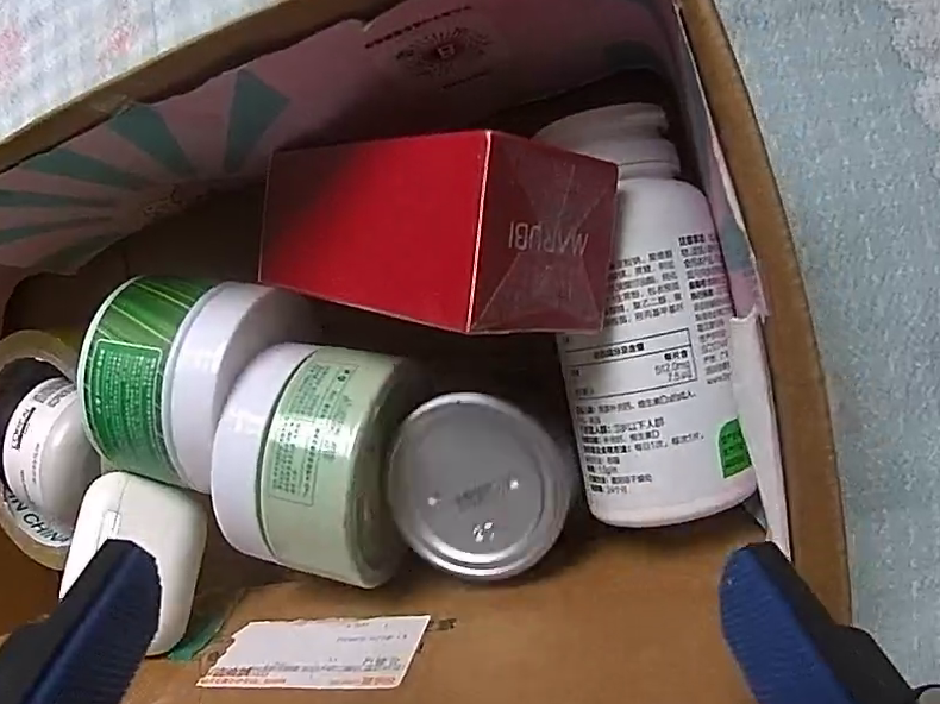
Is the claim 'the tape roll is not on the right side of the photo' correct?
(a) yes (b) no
(a)
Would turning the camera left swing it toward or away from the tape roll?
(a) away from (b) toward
(b)
